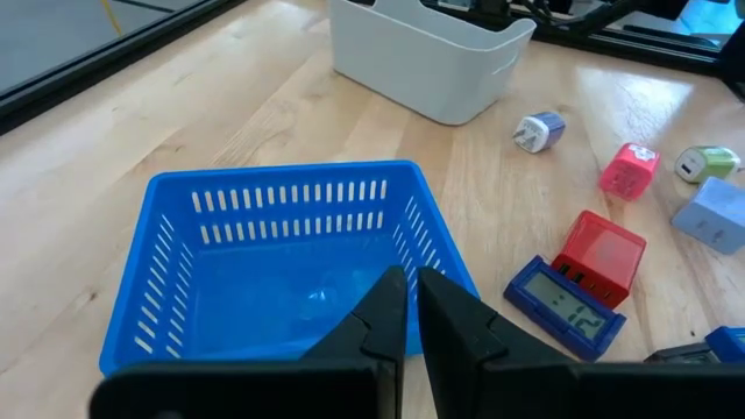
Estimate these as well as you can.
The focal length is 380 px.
- Is the red cube at (598, 257) closer to the image's left edge than to its right edge?
- No.
- Swiping the red cube at (598, 257) toward the gripper: right or left, from the camera's view?
- Left.
